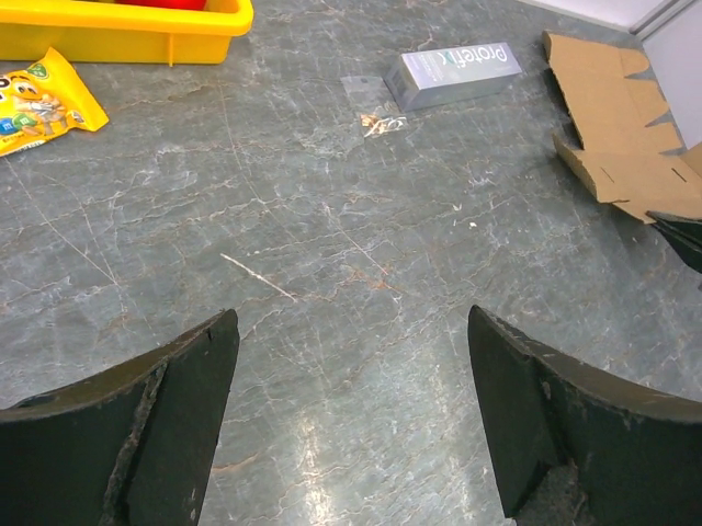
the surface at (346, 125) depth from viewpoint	42 centimetres
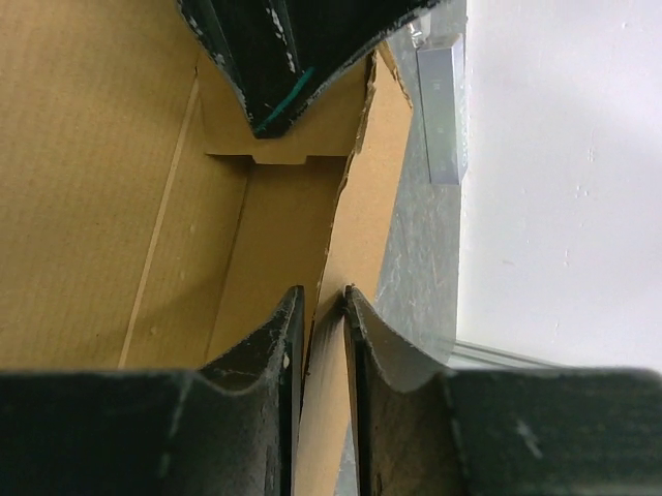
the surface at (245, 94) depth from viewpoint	15 centimetres
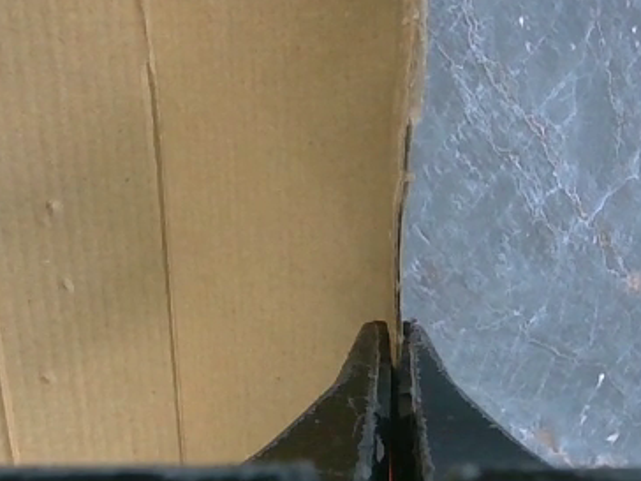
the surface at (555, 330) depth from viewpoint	33 centimetres
